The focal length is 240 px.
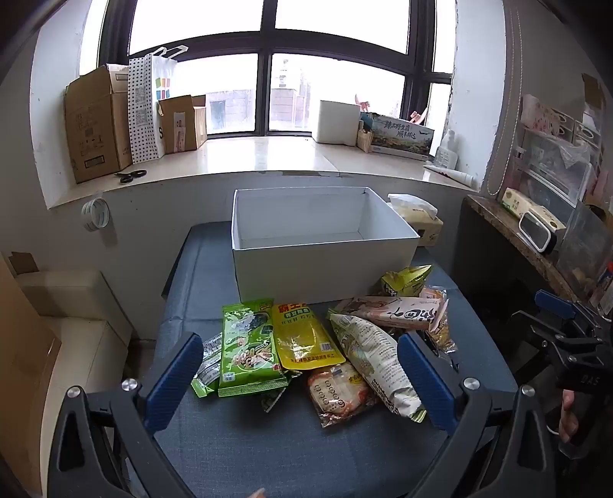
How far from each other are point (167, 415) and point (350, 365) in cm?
26.0

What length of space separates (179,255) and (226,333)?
1.363 feet

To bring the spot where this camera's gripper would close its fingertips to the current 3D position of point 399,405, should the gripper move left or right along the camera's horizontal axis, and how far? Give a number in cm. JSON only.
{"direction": "right", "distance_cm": 9.8}

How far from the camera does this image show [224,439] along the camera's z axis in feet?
0.681

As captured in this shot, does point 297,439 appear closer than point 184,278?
Yes

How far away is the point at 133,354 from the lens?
2.626ft

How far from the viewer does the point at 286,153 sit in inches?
25.81

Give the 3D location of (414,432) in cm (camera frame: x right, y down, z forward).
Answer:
(14.4, 21.5, 22.0)

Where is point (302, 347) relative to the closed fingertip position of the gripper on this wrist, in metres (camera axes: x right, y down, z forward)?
(0.000, 0.071, 0.162)

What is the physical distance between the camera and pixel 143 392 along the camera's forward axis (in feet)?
0.198

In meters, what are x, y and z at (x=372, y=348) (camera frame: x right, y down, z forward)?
(0.084, 0.099, 0.259)

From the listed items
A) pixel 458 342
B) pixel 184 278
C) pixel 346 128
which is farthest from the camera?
pixel 346 128

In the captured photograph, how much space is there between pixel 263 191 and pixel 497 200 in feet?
2.766

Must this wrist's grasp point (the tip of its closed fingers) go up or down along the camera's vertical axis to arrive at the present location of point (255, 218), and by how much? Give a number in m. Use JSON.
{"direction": "up", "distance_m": 0.133}

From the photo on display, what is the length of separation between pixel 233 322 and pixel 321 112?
2.651 ft

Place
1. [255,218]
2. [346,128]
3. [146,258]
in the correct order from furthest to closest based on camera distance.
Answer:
[346,128], [146,258], [255,218]

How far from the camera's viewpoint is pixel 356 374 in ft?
0.902

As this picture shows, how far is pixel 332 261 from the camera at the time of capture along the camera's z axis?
336 mm

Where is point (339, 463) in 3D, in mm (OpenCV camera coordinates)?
(42, 226, 196)

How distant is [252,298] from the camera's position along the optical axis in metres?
0.348

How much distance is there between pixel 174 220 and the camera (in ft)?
1.767

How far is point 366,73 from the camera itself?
31.92 inches

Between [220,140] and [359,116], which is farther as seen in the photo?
[220,140]

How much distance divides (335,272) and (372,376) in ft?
0.543

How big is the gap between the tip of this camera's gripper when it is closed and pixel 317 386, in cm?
17.2

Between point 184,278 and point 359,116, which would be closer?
point 184,278

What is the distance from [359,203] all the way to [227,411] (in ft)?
1.576
